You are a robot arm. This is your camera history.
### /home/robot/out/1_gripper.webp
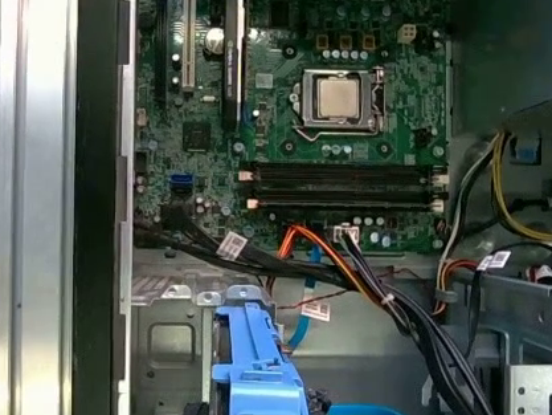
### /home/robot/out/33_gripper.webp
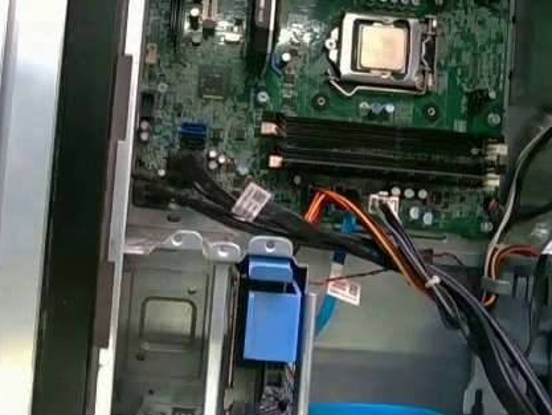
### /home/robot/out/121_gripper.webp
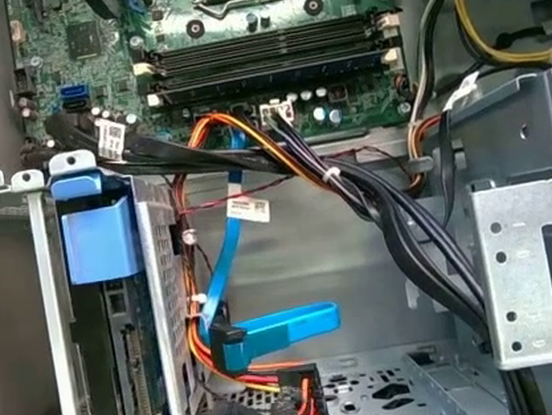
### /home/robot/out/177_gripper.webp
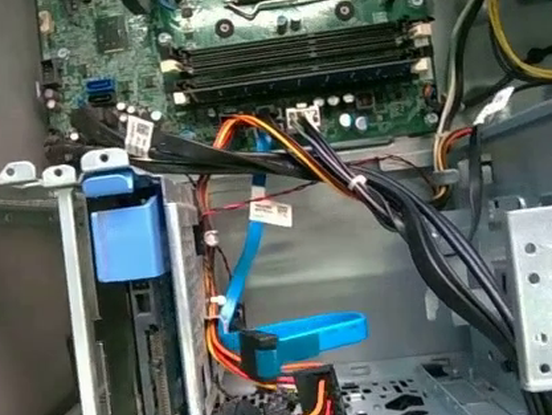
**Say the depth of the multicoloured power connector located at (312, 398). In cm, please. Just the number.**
19.1

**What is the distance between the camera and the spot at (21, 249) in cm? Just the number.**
27.5

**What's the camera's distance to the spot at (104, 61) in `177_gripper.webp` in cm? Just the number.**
32.7

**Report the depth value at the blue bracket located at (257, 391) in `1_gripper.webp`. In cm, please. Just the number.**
13.7

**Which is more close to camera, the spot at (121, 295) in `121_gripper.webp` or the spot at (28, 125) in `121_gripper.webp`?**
spot at (121, 295) in `121_gripper.webp`

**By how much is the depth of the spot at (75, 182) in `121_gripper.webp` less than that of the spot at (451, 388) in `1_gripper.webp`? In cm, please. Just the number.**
13.1

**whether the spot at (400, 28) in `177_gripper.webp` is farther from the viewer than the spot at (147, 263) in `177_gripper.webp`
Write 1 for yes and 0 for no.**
1

